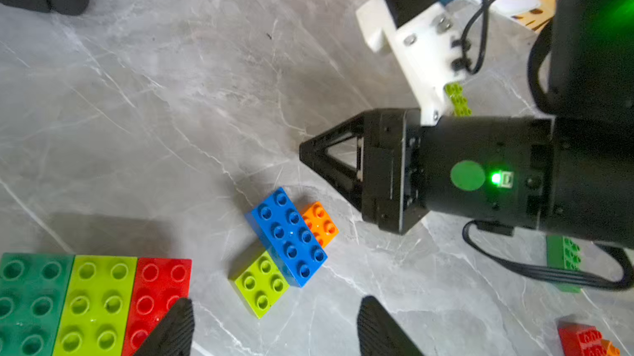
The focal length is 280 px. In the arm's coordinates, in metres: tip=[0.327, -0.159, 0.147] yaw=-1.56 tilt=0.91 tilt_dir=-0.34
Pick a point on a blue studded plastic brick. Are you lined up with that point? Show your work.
Blue studded plastic brick: at (292, 247)
Where the gripper would land, going straight down: (203, 289)
Error right in the image ≈ 0.056 m
Error up in the image ≈ 0.027 m
Image right, in the arm's axes = (cos(yaw), sin(yaw)) = (cos(-1.56), sin(-1.56)) = (0.011, -1.000)
Image up, in the arm's axes = (-sin(yaw), cos(yaw)) = (1.000, 0.011)
Move = error right × image right + error up × image up = 0.056 × (0.011, -1.000) + 0.027 × (1.000, 0.011) = (0.028, -0.056) m
New position = tip + move = (0.327, -0.159) + (0.028, -0.056) = (0.355, -0.215) m
Length of the move = √(0.028² + (-0.056)²) = 0.063 m
Lined up (within 0.02 m)? 0.063 ≥ 0.02, so no
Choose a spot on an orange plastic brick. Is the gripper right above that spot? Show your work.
Orange plastic brick: at (315, 216)
Where the gripper would land, going straight down: (203, 289)
Error right in the image ≈ 0.086 m
Error up in the image ≈ 0.053 m
Image right, in the arm's axes = (cos(yaw), sin(yaw)) = (cos(-1.56), sin(-1.56)) = (0.011, -1.000)
Image up, in the arm's axes = (-sin(yaw), cos(yaw)) = (1.000, 0.011)
Move = error right × image right + error up × image up = 0.086 × (0.011, -1.000) + 0.053 × (1.000, 0.011) = (0.054, -0.085) m
New position = tip + move = (0.327, -0.159) + (0.054, -0.085) = (0.381, -0.244) m
Length of the move = √(0.054² + (-0.085)²) = 0.101 m
Lined up (within 0.02 m)? 0.101 ≥ 0.02, so no
